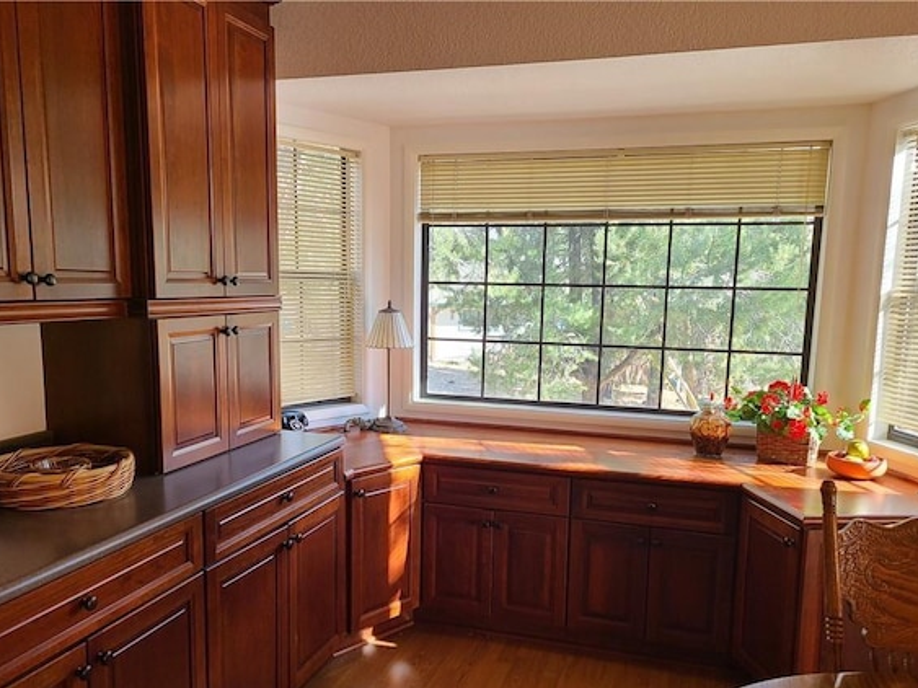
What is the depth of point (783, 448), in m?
2.867
